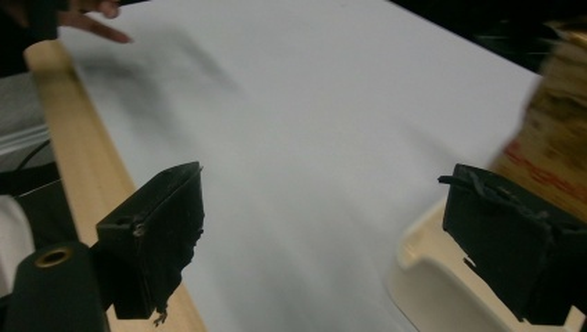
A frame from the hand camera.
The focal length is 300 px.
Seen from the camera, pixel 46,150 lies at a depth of 1143 mm.
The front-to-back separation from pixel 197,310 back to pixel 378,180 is 76 mm.
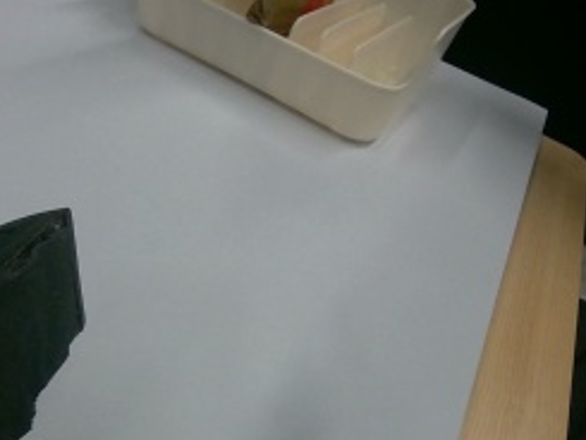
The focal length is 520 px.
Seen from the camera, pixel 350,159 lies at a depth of 352 mm.
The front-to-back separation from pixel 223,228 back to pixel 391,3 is 159 mm.
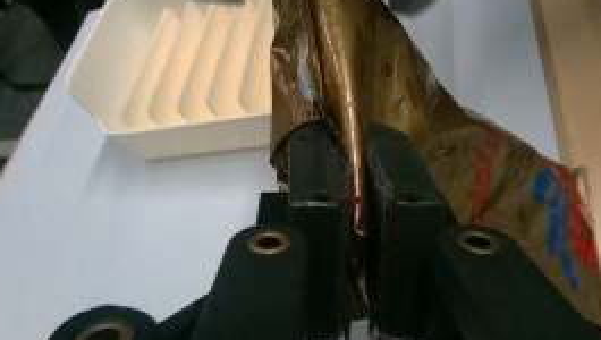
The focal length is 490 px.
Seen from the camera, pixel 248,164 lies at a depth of 381 mm.
